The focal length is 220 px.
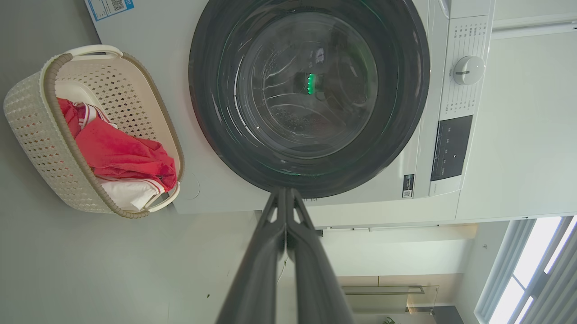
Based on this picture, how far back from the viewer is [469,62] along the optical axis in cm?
36.0

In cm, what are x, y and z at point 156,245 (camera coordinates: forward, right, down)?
(57.5, -34.8, 23.1)

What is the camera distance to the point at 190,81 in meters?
0.434

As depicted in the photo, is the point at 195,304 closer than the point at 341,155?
No

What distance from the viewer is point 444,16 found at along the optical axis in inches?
13.31

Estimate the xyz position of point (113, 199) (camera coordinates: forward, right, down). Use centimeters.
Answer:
(36.4, -29.3, 7.0)

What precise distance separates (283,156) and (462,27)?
1.273 ft

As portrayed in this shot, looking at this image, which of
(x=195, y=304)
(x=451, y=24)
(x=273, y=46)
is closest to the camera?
(x=451, y=24)

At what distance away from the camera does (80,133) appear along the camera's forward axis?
352 mm

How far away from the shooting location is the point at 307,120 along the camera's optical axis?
0.503 m

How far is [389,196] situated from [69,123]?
633mm

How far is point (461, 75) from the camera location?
372 millimetres

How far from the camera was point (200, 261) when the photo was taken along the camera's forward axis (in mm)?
768

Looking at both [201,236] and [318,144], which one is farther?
[201,236]

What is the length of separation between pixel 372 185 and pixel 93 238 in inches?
22.92

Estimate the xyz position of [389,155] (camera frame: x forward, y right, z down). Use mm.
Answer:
(441, 202, -3)

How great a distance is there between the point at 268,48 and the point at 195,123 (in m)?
0.226

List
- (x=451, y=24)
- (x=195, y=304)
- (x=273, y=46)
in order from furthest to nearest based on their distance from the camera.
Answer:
(x=195, y=304) → (x=273, y=46) → (x=451, y=24)

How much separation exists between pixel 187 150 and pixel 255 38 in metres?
0.299

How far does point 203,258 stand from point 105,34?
71.4cm

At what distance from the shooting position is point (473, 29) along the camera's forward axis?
340mm

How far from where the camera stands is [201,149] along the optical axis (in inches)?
20.58

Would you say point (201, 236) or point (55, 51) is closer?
point (55, 51)
